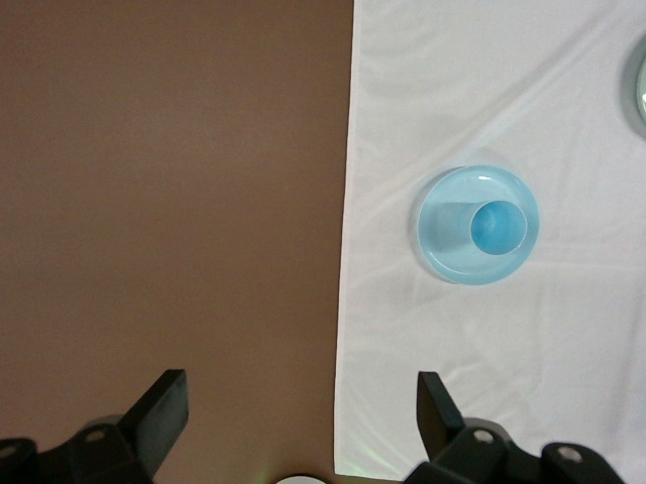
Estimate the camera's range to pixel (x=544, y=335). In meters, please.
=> I'd say 0.634 m.
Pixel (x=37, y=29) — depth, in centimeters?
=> About 57.6 cm.
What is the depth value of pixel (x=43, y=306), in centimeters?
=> Its depth is about 65.4 cm.
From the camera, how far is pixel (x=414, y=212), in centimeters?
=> It's 60.5 cm away.
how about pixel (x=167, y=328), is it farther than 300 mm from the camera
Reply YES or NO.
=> YES.
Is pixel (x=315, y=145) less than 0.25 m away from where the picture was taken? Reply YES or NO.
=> NO.
